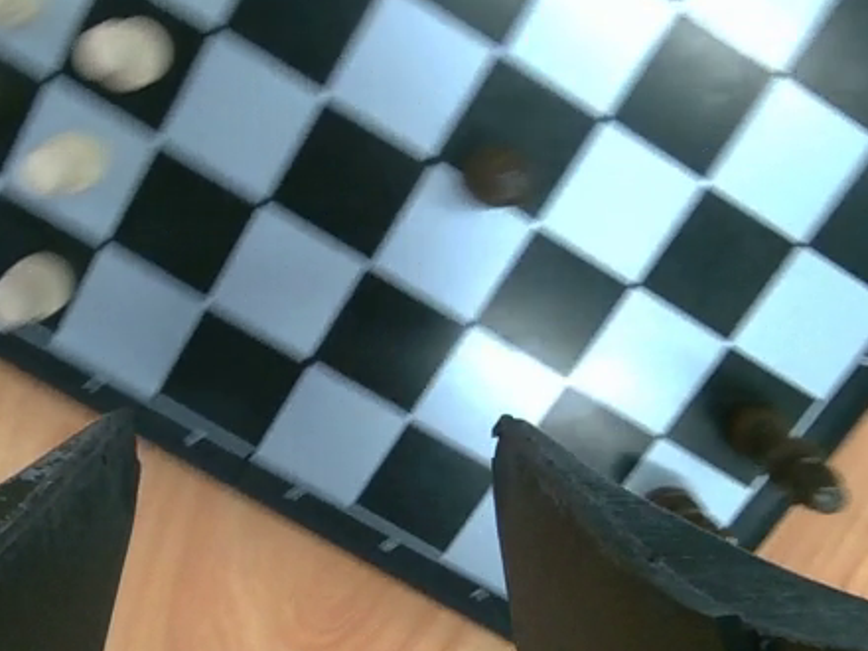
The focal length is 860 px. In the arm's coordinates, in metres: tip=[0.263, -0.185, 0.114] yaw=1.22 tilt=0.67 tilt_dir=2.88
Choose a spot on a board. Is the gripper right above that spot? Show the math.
Board: pixel (681, 20)
Where the gripper would land: (337, 328)
Offset right in the picture ≈ 0.083 m
Offset up in the picture ≈ 0.081 m
Picture right, in the arm's axes = (cos(yaw), sin(yaw)) = (cos(1.22), sin(1.22)) = (0.344, 0.939)
Picture up, in the arm's axes = (-sin(yaw), cos(yaw)) = (-0.939, 0.344)
Move = offset right * picture right + offset up * picture up = 0.083 * (0.344, 0.939) + 0.081 * (-0.939, 0.344) = (-0.048, 0.106) m
Goal = tip + move = (0.263, -0.185) + (-0.048, 0.106) = (0.215, -0.079) m
Length of the move = sqrt((-0.048)^2 + 0.106^2) = 0.116 m
Lined up (within 0.02 m)? 0.116 >= 0.02, so no
